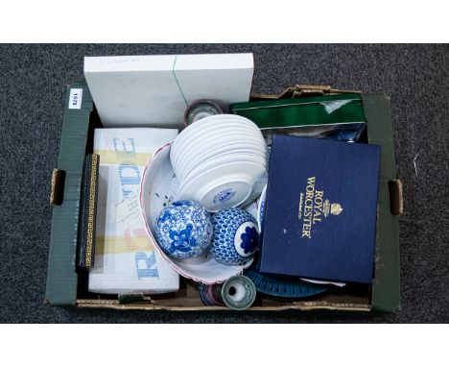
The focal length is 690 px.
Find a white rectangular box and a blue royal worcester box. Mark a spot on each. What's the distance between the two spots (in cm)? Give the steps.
White rectangular box: at (165, 85), depth ~ 113.5 cm
Blue royal worcester box: at (320, 210), depth ~ 108.8 cm
Difference across the image ~ 32.4 cm
Depth difference = 113.5 - 108.8 = 4.7 cm
Total distance = sqrt(difference across the image**2 + depth difference**2) = sqrt(32.4**2 + 4.7**2) = 32.7 cm
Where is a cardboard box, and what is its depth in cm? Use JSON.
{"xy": [187, 291], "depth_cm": 121.8}
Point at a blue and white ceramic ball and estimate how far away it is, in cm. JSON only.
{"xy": [184, 230], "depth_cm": 108.2}
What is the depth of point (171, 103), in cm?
119.0
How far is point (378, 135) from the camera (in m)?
1.167
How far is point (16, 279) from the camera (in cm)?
141.1
